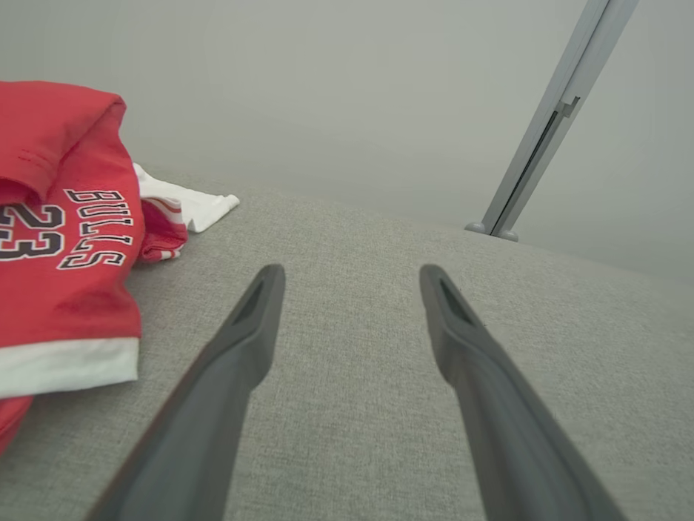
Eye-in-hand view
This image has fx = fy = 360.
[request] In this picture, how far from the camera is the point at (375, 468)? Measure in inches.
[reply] 7.0 inches
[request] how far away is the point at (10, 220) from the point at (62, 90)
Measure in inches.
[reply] 3.8 inches
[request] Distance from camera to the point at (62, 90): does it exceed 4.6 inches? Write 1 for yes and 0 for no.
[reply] 1
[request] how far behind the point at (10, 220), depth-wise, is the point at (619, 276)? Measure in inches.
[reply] 8.2 inches
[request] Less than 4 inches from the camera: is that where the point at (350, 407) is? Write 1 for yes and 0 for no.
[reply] 0
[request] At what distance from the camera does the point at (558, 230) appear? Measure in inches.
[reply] 27.7 inches
